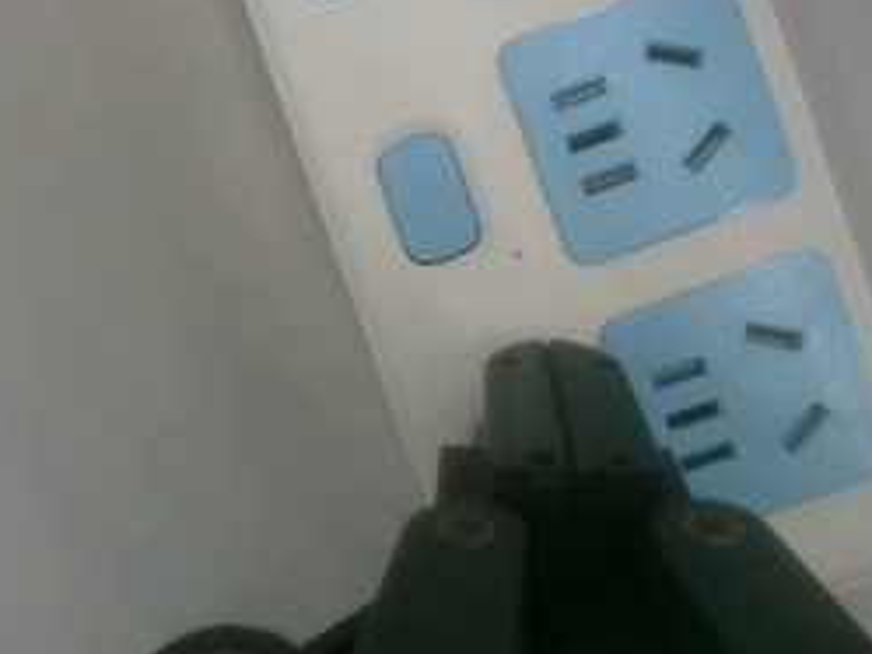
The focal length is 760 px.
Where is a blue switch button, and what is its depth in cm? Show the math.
Pixel: (425, 201)
Edges: (406, 138), (449, 257)
Size in the image = √((449 - 406)² + (257 - 138)²) = 127 px
Real size ≈ 1.8 cm
Depth = focal length · real size / size in the image = 760 · 1.8 / 127 = 10.8 cm
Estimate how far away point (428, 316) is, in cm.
11.1
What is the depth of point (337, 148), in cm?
11.0
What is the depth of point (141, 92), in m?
0.138
